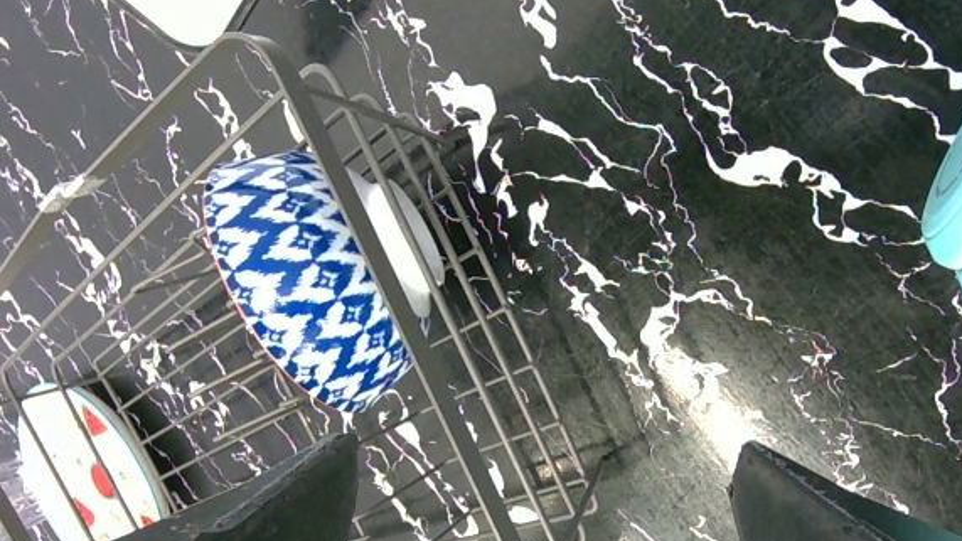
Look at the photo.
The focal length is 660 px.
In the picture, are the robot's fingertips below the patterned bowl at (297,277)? Yes.
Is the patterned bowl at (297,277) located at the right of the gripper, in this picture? No.
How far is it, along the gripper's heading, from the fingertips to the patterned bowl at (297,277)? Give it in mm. 93 millimetres.
